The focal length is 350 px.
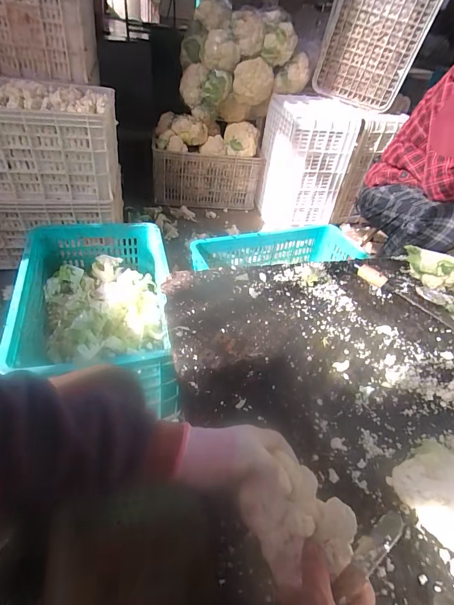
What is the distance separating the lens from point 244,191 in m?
1.70

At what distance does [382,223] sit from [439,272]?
46.2cm

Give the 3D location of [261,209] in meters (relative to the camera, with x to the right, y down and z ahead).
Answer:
(0.174, -0.471, 1.759)

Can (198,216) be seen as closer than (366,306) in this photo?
No

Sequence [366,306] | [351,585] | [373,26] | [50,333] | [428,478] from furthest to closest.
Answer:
[373,26]
[50,333]
[366,306]
[428,478]
[351,585]

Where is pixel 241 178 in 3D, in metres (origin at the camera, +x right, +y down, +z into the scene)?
(0.068, -0.589, 1.645)

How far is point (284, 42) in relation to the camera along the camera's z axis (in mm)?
1394

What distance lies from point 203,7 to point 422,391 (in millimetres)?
1607

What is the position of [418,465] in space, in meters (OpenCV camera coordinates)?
(0.241, 0.206, 0.437)

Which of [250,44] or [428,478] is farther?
[250,44]

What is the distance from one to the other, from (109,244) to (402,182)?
0.96 meters

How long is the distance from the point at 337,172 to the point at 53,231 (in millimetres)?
1177

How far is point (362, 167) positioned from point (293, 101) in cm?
42.2

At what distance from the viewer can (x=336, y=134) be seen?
1.40 meters

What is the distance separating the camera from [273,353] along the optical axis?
2.004 feet

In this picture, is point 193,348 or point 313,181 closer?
point 193,348

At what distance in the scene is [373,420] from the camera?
52.7 centimetres

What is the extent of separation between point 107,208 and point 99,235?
0.517 feet

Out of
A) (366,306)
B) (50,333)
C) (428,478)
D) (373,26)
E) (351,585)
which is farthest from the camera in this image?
(373,26)

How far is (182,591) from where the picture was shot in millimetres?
501

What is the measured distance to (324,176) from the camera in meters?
1.52

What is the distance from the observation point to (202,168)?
158.2 centimetres

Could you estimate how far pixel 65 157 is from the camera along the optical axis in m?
1.00
